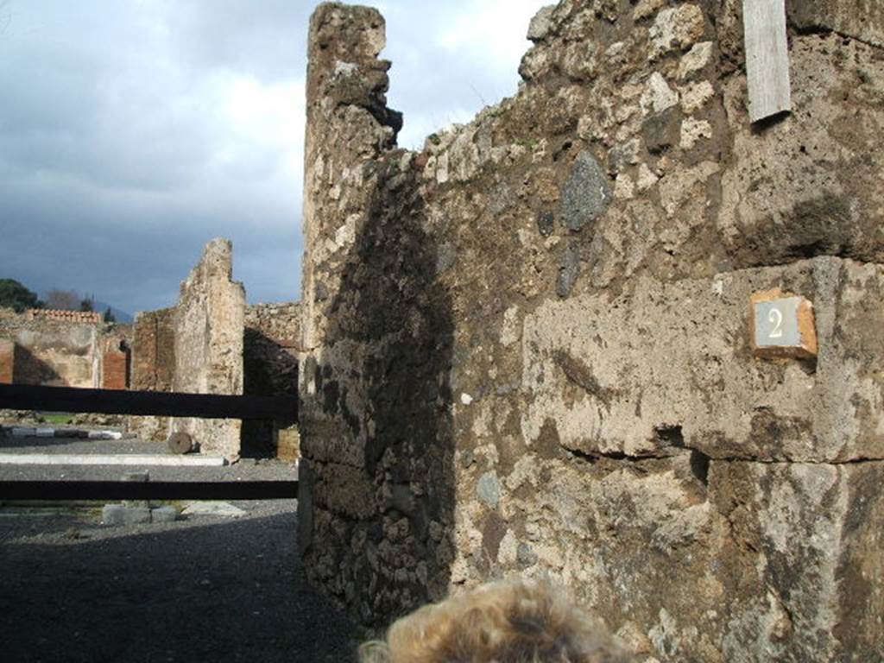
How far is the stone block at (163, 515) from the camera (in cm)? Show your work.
Endpoints: (150, 515), (179, 513)
Actual size ≈ 24.0 cm
Apparent size = sqrt((179 - 150)^2 + (515 - 513)^2) = 29 px
Focal length ≈ 960 px
Depth = focal length * actual size / apparent size = 960 * 24.0 / 29 = 794.5 cm
